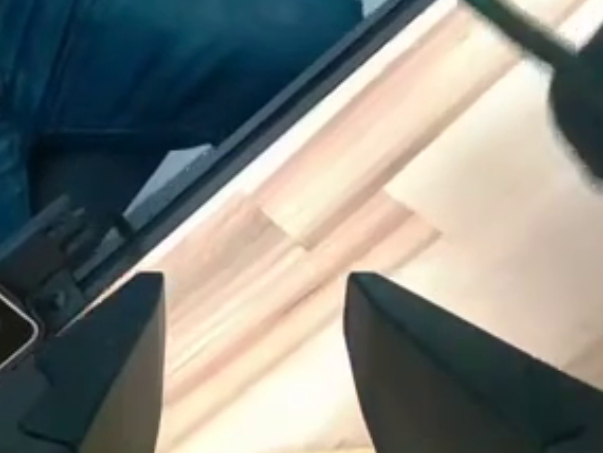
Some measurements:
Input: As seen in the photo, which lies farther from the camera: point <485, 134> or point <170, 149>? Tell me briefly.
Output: Probably point <170, 149>.
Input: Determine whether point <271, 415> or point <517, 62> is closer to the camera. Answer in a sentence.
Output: That's point <271, 415>.
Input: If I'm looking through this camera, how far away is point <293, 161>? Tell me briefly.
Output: 28.5 centimetres.
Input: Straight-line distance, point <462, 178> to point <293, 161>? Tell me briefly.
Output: About 6.7 centimetres, straight-line.
